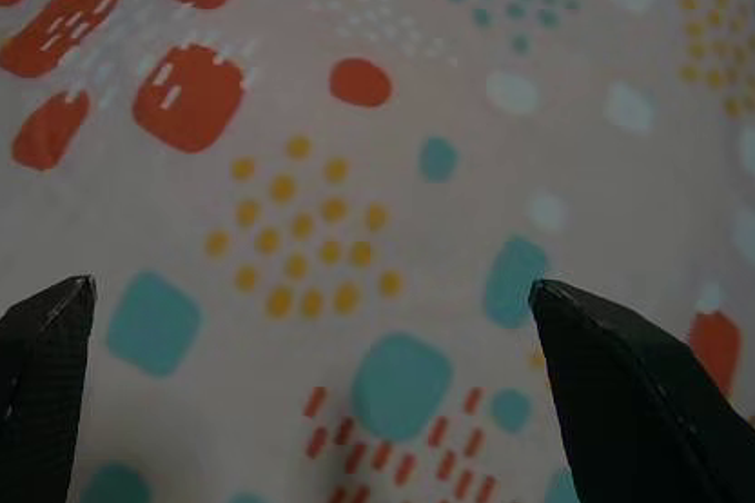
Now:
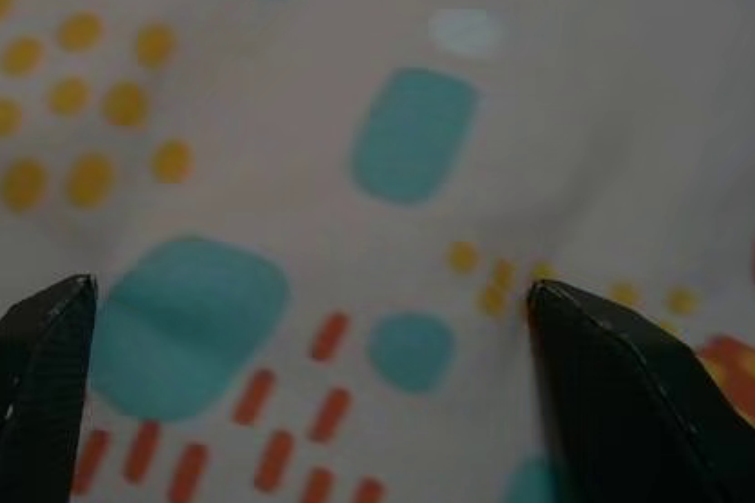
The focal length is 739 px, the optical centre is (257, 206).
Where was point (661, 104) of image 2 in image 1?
[643, 271]
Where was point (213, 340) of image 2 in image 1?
[407, 397]
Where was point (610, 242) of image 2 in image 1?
hidden
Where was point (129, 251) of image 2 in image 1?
[368, 350]
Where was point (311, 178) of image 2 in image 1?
[458, 316]
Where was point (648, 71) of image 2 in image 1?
[640, 249]
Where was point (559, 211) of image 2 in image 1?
hidden
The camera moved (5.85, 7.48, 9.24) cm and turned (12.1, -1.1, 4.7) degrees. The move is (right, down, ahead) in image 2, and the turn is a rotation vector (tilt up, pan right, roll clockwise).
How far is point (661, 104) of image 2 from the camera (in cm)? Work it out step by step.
Match in image 1: (643, 271)
Lens distortion: small
With the camera's turn undone = (643, 271) rotated by (-12.1, 1.1, -4.7) degrees = (687, 400)
Disparity in y = 400 - 104 = 296 px
Pixels from centre = 400 - 206 = 194 px
Depth = (focal length * move down - pixels from centre * move ahead) / disparity = (739 * 7.48 - 194 * 9.24) / 296 = (5527.72 - 1792.56) / 296 = 3735.16 / 296 = 12.6 cm
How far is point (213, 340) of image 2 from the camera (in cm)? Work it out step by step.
Match in image 1: (407, 397)
Lens distortion: small
With the camera's turn undone = (407, 397) rotated by (-12.1, 1.1, -4.7) degrees = (458, 562)
Disparity in x = 458 - 213 = 245 px
Pixels from centre = 458 - 257 = 201 px
Depth = (focal length * move right - pixels from centre * move ahead) / disparity = (739 * 5.85 - 201 * 9.24) / 245 = (4323.15 - 1857.24) / 245 = 2465.91 / 245 = 10.1 cm
